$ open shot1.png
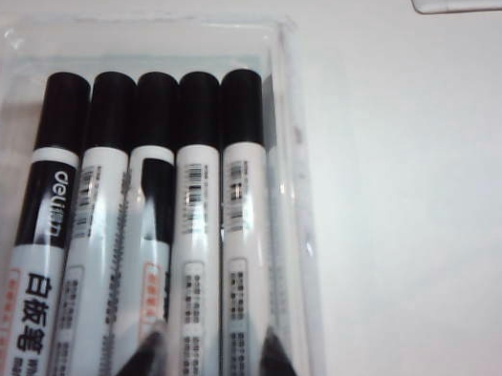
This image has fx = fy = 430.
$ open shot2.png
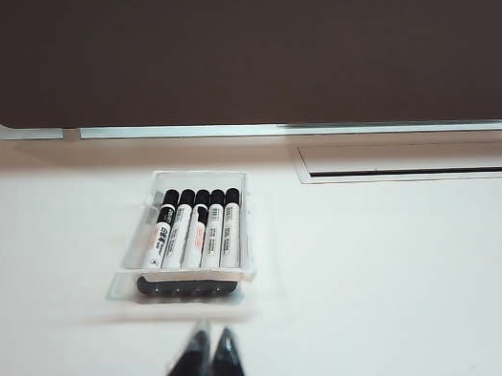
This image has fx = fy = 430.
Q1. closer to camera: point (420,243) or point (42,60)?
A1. point (420,243)

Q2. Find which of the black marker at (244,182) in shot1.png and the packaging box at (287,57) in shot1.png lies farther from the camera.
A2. the packaging box

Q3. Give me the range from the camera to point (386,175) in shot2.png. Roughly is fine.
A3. approx. 535 millimeters

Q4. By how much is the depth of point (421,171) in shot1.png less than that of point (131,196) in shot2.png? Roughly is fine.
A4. 318 millimeters

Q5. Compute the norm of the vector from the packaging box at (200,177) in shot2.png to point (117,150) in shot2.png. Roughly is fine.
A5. approx. 166 millimeters

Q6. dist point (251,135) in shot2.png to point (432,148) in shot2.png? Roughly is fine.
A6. approx. 259 millimeters

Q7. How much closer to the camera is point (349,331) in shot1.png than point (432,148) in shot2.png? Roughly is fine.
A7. 471 millimeters

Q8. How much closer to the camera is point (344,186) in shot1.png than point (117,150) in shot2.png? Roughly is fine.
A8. 432 millimeters

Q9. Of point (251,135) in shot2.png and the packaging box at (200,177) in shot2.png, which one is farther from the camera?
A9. point (251,135) in shot2.png

